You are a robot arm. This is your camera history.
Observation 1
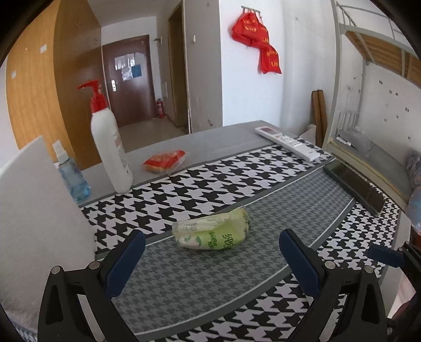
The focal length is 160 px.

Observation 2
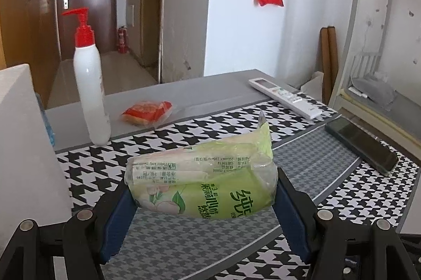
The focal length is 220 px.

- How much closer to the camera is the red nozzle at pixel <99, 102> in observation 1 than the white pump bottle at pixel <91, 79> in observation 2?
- 0.079 meters
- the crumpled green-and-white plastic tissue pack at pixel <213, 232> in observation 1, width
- around 0.038 meters
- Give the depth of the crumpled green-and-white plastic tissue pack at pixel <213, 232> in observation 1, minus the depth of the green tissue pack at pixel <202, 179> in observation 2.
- 0.066 meters
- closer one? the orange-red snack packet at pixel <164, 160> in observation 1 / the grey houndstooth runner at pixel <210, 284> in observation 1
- the grey houndstooth runner
